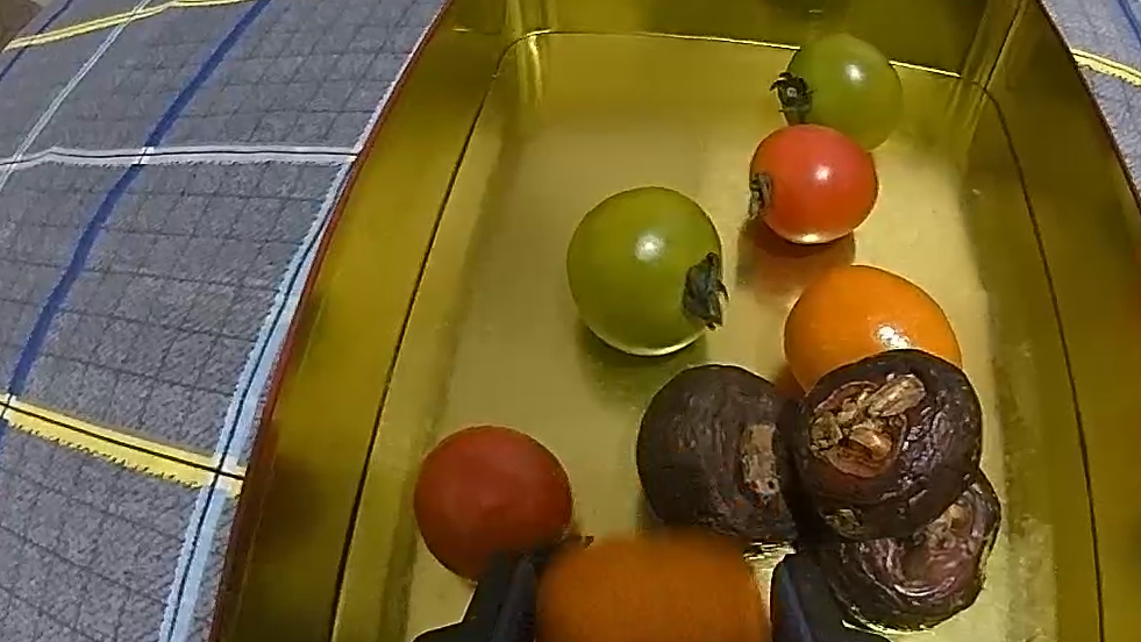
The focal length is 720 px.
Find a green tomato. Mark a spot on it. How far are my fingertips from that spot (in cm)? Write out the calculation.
Where the fingertips would meet: pixel (646, 569), depth ~ 13.1 cm
Green tomato: pixel (642, 255), depth ~ 14.7 cm
Ahead = object depth - fingertip depth = 14.7 - 13.1 = 1.6 cm
Right of the fingertips ~ -0.1 cm
Down from the fingertips ~ -6.1 cm
Total distance = sqrt(ahead**2 + right**2 + down**2) = sqrt(1.6**2 + (-0.1)**2 + (-6.1)**2) = 6.3 cm
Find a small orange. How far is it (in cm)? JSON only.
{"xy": [855, 313], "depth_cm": 14.2}
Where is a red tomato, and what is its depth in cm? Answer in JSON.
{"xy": [810, 176], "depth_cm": 16.8}
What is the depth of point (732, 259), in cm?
18.7
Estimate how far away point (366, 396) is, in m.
0.15
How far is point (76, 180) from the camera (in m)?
0.21
